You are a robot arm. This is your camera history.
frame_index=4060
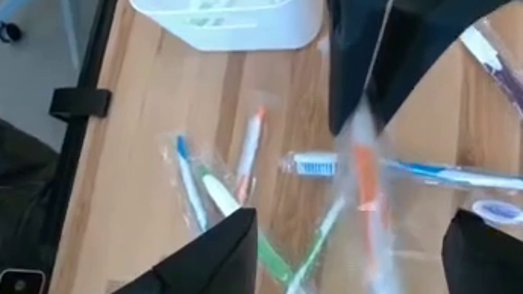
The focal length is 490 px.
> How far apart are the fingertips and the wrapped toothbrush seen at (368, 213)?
1.9 inches
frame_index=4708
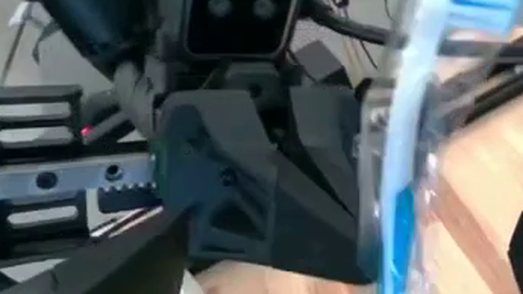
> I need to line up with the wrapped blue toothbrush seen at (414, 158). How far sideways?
0.4 inches right
